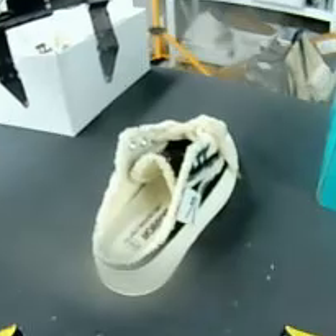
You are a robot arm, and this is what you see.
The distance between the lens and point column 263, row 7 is 2.047 m.
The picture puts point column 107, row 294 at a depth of 0.317 m.
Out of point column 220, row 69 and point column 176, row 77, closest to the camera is point column 176, row 77.
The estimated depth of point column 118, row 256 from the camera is 0.311 m.
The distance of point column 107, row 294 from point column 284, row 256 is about 0.189 m.
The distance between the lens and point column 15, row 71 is 0.321 m.
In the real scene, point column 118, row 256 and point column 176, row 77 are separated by 0.482 m, point to point.
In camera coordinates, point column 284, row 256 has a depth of 0.347 m.
